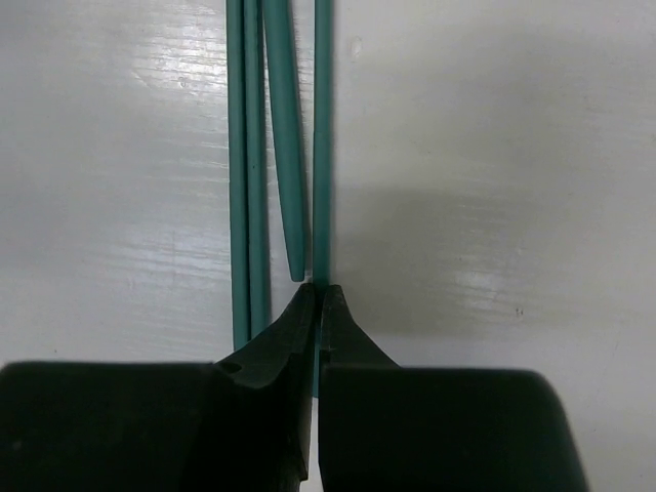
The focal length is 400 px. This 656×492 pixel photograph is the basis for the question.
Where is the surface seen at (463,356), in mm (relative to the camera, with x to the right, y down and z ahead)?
(50, 44, 158)

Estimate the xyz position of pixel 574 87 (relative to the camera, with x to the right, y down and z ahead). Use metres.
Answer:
(0.073, -0.048, 0.123)

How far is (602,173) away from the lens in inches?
5.18

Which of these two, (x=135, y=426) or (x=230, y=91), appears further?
(x=230, y=91)

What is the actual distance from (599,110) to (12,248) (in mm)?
212

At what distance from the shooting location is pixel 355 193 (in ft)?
0.45

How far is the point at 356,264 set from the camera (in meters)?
0.15

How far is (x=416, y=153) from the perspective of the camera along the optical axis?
0.13m

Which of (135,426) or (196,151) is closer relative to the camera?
(135,426)

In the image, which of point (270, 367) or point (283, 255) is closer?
point (270, 367)

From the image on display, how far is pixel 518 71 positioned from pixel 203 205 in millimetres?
112

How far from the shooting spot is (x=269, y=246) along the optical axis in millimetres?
145

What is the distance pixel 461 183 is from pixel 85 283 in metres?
0.14

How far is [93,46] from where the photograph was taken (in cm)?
12.6

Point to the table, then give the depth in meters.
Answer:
[492,153], 0.131 meters

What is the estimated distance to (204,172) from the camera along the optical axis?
138 mm

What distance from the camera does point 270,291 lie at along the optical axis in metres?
0.15

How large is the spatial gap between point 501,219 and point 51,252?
166mm
